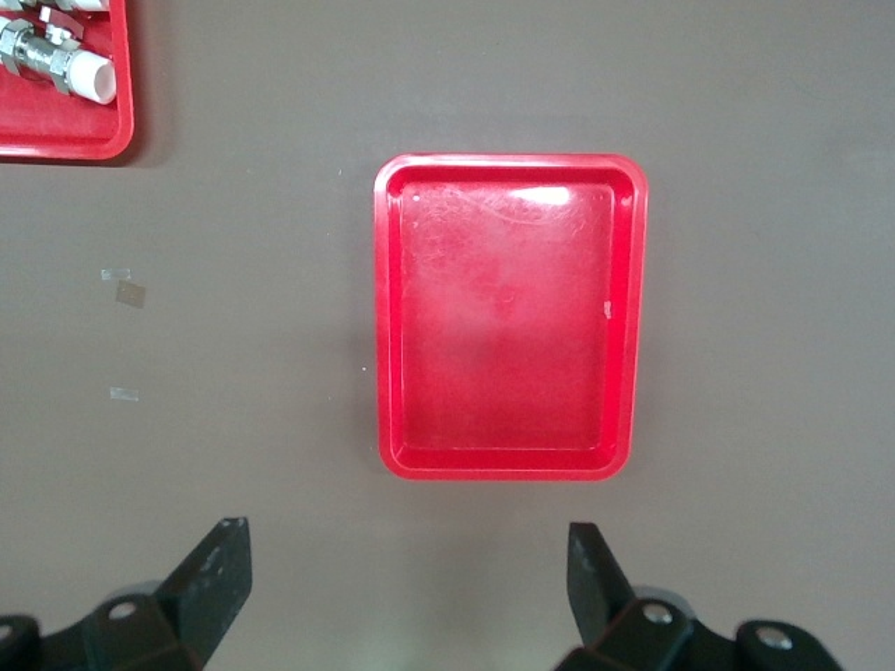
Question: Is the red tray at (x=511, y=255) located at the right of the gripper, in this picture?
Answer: Yes.

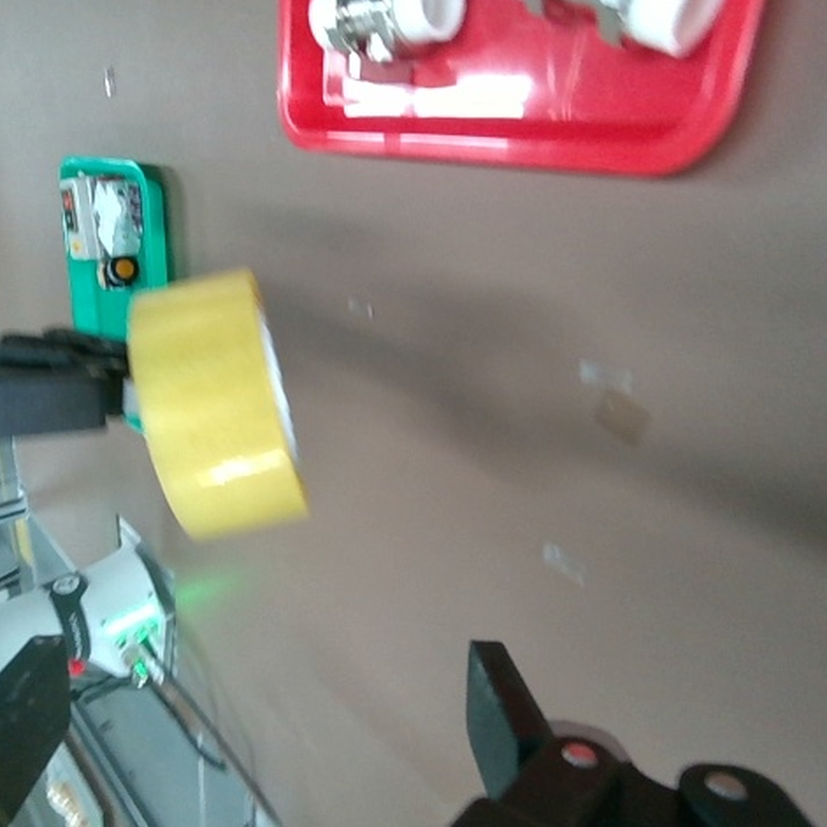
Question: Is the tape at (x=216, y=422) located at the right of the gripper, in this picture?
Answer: No.

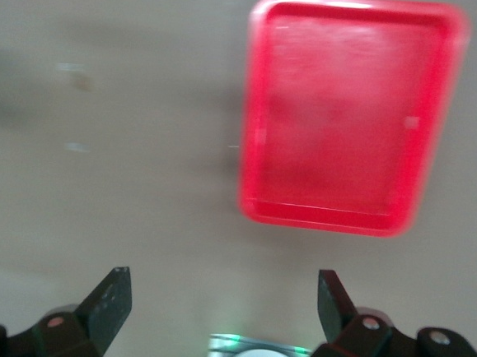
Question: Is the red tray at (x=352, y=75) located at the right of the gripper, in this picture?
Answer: Yes.

